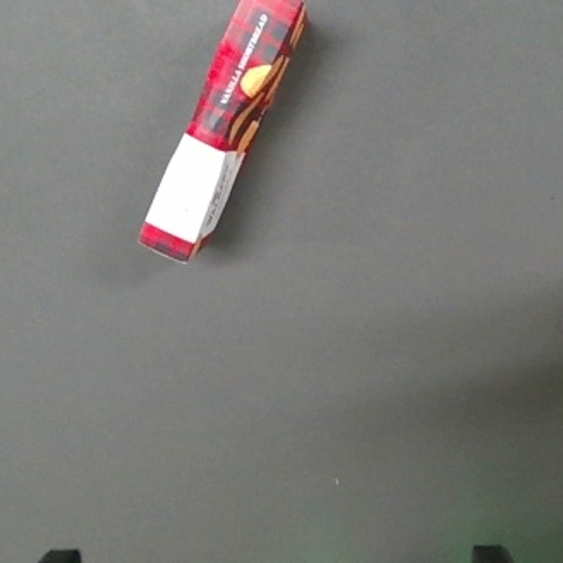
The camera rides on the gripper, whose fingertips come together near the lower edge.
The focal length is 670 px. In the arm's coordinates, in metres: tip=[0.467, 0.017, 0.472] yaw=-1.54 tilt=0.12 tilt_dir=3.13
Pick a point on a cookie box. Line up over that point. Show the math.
Cookie box: at (223, 115)
Going straight down, the gripper lands at: (307, 252)
Offset right in the picture: about -0.056 m
Offset up in the picture: about 0.117 m
Picture right, in the arm's axes = (cos(yaw), sin(yaw)) = (cos(-1.54), sin(-1.54)) = (0.031, -1.000)
Picture up, in the arm's axes = (-sin(yaw), cos(yaw)) = (1.000, 0.031)
Move = offset right * picture right + offset up * picture up = -0.056 * (0.031, -1.000) + 0.117 * (1.000, 0.031) = (0.115, 0.060) m
New position = tip + move = (0.467, 0.017) + (0.115, 0.060) = (0.582, 0.077) m
Distance to move = sqrt(0.115^2 + 0.060^2) = 0.130 m
Lined up before moving (within 0.02 m)? 0.130 >= 0.02, so no
